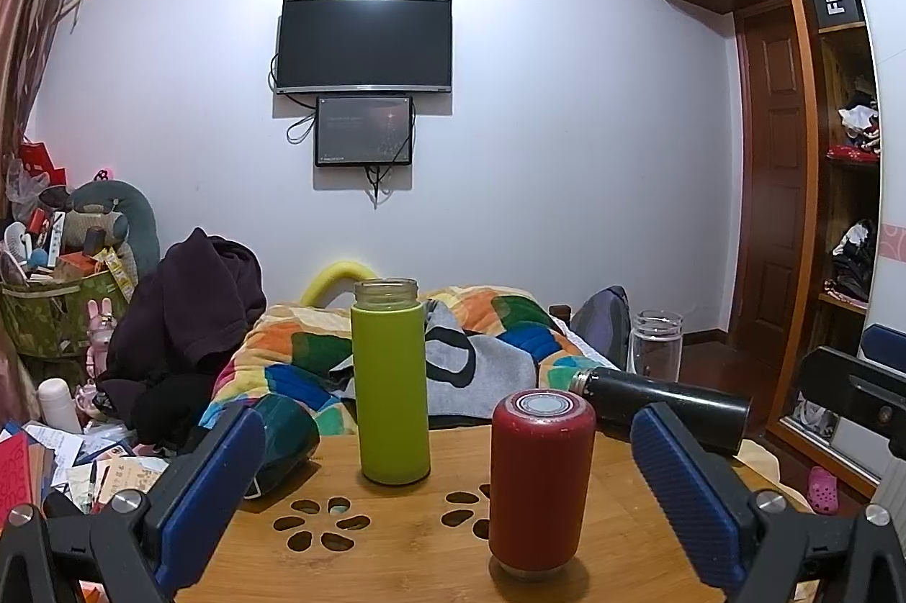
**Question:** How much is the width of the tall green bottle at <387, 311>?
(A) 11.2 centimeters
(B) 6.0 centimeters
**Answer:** (B)

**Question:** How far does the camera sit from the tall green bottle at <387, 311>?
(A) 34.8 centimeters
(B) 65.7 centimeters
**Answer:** (A)

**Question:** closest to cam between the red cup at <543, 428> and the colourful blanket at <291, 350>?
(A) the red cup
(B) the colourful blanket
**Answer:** (A)

